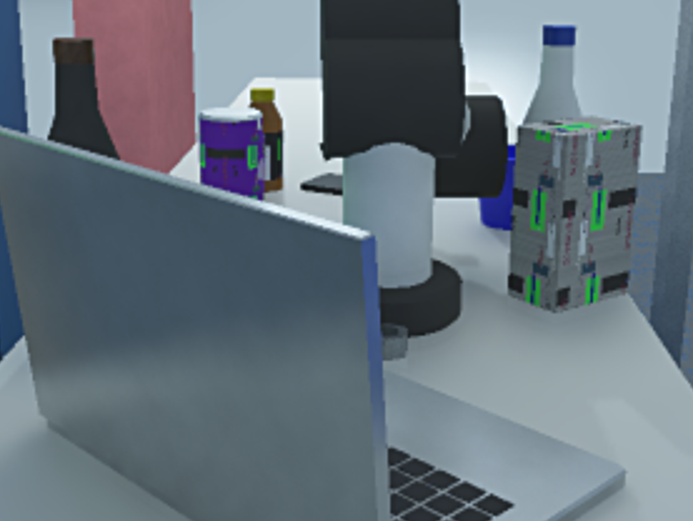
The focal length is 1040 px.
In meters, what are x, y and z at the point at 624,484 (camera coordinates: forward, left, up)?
(0.607, -0.162, -0.131)

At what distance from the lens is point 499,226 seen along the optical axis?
44.74 inches

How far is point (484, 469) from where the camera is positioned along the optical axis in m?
0.606

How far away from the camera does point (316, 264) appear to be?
42.4 centimetres

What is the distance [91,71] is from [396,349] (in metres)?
0.309

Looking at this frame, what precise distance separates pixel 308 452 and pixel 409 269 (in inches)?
15.20

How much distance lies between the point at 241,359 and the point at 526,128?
0.467m

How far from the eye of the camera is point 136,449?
0.593 metres

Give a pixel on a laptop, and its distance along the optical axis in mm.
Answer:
(266,389), 479 mm

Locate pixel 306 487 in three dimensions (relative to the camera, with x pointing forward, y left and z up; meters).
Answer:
(0.479, 0.018, -0.104)

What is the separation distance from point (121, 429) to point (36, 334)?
9.2cm

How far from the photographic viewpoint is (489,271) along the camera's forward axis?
0.996 meters

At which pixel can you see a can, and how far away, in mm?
(231, 151), 1170 mm

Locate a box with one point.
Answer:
(574, 211)

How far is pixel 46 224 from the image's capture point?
1.936 ft

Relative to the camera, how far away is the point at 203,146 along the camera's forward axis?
118.2cm

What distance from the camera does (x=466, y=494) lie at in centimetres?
57.7
